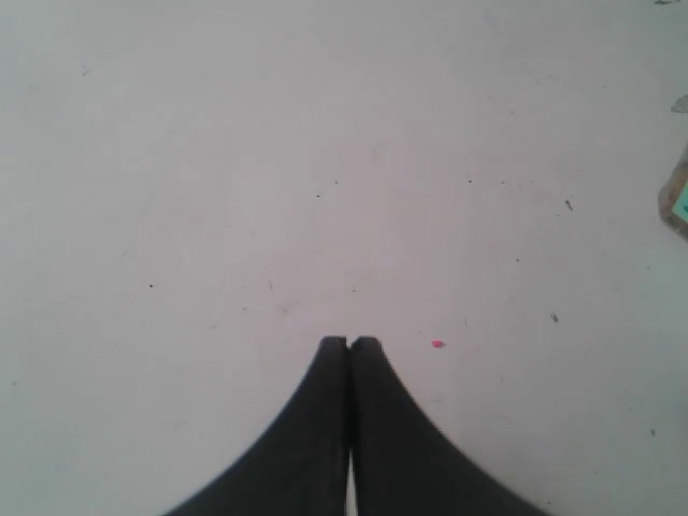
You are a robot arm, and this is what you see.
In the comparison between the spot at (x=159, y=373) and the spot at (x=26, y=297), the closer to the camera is the spot at (x=159, y=373).
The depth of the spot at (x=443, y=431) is 22.3 cm.
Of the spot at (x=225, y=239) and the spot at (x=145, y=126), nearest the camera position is the spot at (x=225, y=239).
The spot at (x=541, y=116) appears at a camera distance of 34.6 cm.
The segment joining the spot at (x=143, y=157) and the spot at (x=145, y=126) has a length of 3.5 cm.
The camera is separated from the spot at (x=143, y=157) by 35.9 cm.
